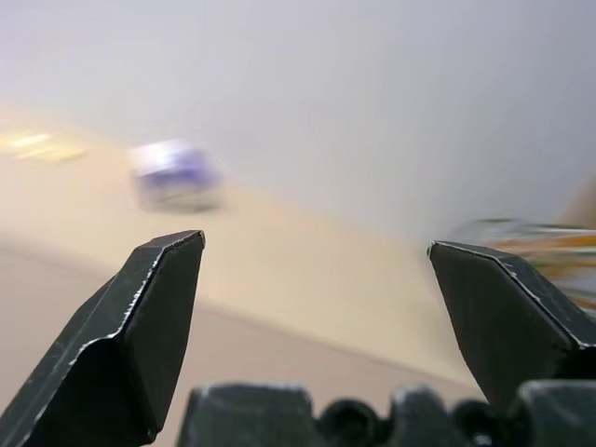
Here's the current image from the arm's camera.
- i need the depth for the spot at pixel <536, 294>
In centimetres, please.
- 7 centimetres.
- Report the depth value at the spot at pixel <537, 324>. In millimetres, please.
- 63 millimetres.
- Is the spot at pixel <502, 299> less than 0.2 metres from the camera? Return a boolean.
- True
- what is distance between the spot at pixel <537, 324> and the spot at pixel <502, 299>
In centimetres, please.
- 1 centimetre.
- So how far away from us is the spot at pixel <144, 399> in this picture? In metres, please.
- 0.06 metres.
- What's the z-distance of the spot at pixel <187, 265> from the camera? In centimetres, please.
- 9 centimetres.
